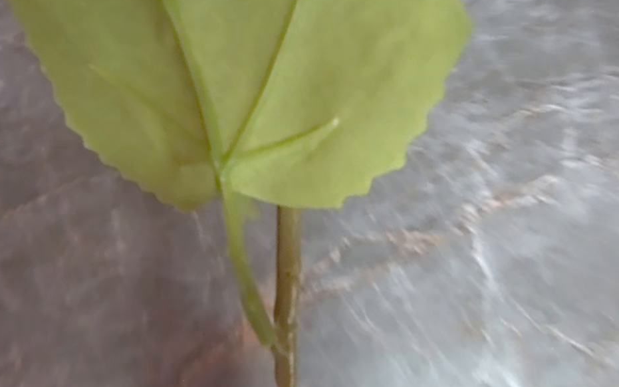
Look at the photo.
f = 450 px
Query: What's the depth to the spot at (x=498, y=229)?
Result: 128mm from the camera.
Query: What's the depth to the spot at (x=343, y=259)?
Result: 121mm from the camera.
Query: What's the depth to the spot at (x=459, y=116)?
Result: 128mm from the camera.
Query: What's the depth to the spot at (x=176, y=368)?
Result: 113mm from the camera.
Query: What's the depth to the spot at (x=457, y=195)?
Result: 127mm from the camera.
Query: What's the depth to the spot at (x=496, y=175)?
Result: 129mm from the camera.
